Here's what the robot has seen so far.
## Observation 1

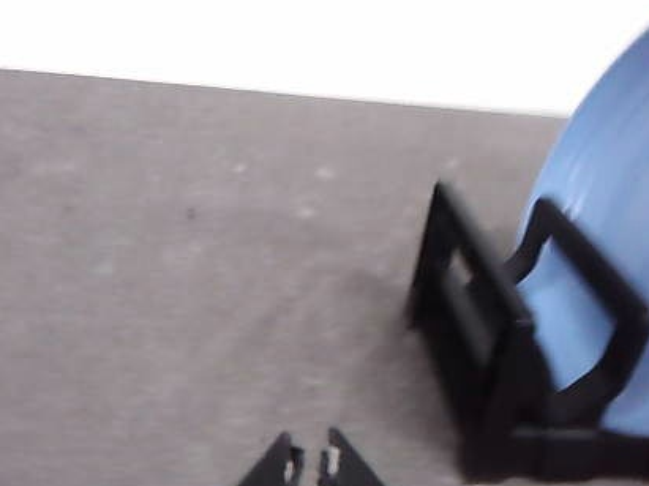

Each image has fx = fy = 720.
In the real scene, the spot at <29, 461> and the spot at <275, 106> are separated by 0.471 metres, point to point.
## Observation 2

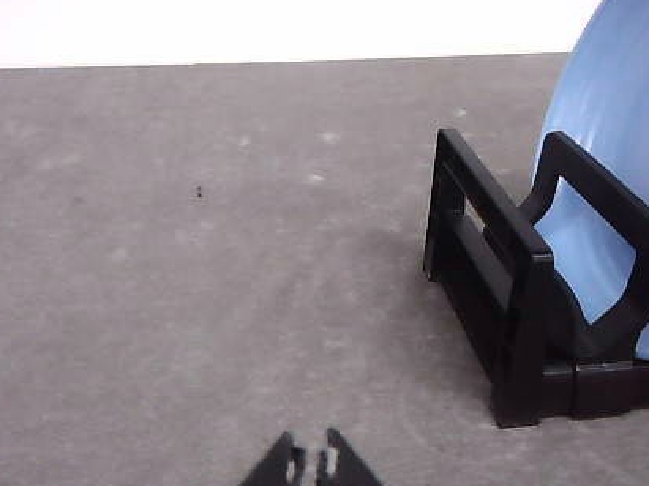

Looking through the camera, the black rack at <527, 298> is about 0.253 metres away.
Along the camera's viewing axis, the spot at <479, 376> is 0.308 metres out.
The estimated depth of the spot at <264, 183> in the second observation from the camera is 0.476 metres.
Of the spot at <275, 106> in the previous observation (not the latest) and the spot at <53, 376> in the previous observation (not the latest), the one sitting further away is the spot at <275, 106> in the previous observation (not the latest).
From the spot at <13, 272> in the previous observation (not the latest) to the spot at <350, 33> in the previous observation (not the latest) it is 0.432 metres.
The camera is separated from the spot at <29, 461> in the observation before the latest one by 0.268 metres.
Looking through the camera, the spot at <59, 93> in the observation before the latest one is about 0.647 metres away.
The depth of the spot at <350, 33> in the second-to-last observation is 0.703 metres.
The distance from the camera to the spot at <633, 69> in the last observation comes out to 0.358 metres.
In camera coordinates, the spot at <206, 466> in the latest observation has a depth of 0.263 metres.
